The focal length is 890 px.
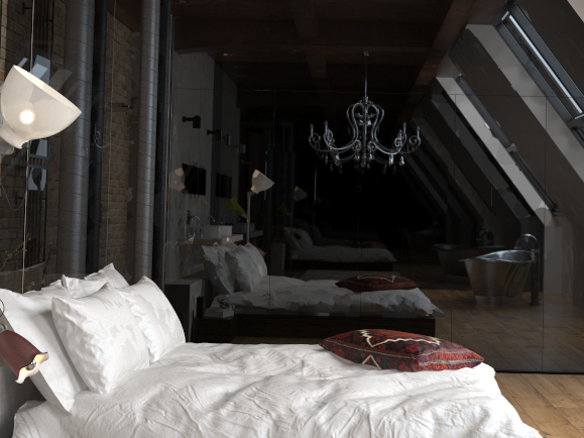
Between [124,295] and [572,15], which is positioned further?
[572,15]

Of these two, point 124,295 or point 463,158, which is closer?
point 124,295

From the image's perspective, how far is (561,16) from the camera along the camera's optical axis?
6385 mm

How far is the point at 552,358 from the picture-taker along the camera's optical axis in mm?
6413

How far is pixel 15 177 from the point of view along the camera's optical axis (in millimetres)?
4172

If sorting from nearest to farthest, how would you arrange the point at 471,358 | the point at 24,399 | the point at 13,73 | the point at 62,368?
the point at 13,73 < the point at 62,368 < the point at 24,399 < the point at 471,358

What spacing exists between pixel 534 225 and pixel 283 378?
125 inches

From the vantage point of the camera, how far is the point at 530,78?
6405 mm

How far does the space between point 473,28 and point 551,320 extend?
7.20 feet

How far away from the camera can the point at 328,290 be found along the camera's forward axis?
6521 mm

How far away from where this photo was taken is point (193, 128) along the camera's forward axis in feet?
21.6

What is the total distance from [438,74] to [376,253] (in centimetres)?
139

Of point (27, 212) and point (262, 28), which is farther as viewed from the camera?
point (262, 28)

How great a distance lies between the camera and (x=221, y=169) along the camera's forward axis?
6.57 m

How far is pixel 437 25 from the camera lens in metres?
6.45

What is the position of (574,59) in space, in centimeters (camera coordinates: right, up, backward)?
(206, 117, -638)

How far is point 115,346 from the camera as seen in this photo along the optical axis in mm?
3629

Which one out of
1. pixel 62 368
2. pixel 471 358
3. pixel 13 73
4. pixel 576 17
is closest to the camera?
pixel 13 73

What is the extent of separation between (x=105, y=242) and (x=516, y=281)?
2905 millimetres

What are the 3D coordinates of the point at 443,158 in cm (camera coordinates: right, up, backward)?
(110, 44, -645)

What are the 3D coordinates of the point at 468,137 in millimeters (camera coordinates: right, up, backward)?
(1287, 592, -6440)

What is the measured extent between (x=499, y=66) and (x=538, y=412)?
257cm

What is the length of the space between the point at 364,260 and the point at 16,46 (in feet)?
10.4
